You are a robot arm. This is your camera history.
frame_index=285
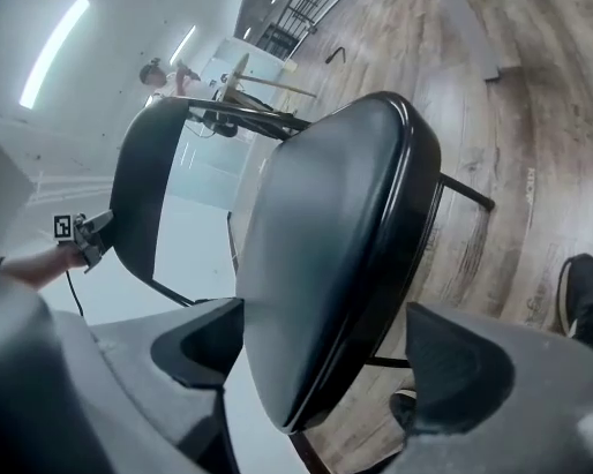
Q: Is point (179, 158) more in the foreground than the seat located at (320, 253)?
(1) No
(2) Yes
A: 1
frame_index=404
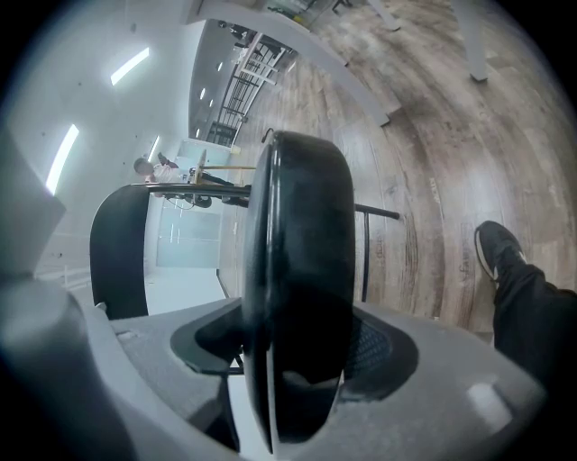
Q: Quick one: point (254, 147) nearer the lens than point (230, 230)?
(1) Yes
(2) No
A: 1
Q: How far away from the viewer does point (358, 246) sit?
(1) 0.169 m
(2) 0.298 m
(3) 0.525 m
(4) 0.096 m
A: 3
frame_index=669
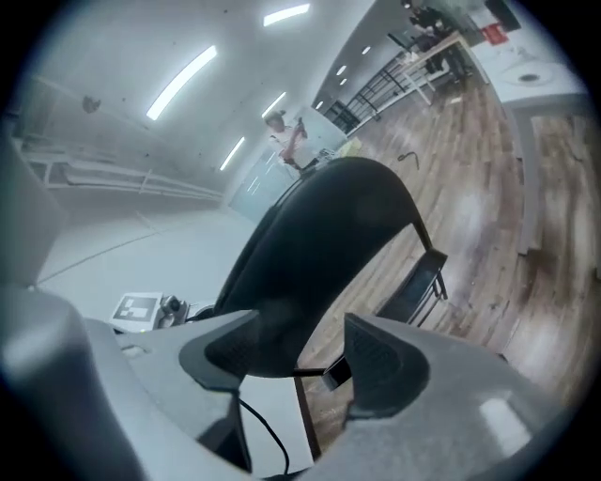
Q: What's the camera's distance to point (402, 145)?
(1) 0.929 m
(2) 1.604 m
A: 2
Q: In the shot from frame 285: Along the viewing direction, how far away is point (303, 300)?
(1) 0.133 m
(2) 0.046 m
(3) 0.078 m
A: 1
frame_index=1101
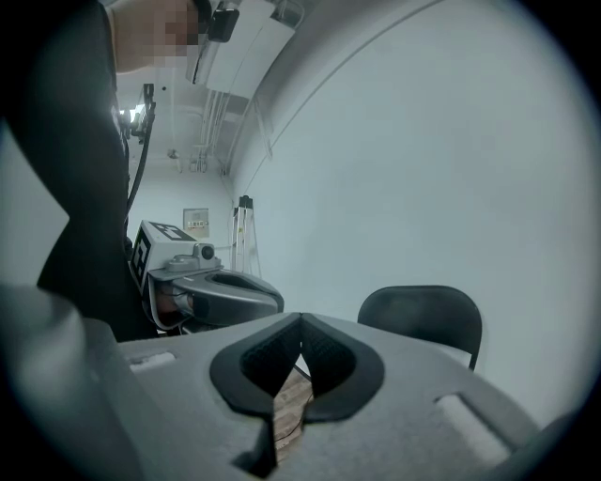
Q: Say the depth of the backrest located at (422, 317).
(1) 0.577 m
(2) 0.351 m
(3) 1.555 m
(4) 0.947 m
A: 2
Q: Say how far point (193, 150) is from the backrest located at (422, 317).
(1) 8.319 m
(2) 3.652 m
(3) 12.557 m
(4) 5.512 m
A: 2
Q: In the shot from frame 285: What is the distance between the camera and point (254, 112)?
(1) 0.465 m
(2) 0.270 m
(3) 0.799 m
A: 2
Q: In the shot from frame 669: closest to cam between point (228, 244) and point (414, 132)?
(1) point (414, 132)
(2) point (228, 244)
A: 1
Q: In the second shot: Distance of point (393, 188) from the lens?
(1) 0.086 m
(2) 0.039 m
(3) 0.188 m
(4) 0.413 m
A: 4
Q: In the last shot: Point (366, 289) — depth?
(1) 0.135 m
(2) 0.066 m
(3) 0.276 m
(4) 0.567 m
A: 4
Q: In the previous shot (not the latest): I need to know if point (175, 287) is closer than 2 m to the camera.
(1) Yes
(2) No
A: 1
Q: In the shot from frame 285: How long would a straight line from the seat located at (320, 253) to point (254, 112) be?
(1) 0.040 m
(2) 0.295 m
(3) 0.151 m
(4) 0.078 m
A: 2
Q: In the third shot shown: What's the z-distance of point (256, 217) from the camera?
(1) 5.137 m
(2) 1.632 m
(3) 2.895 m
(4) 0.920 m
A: 1
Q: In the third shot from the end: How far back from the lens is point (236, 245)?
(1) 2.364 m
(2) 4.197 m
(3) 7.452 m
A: 1
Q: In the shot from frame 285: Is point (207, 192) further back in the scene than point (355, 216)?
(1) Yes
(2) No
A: 1
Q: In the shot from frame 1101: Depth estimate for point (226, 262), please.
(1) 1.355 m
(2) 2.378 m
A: 2
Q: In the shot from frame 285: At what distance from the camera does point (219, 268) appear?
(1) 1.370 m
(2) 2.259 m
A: 2
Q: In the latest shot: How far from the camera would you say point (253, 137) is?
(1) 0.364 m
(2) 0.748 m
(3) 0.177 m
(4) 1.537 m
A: 4
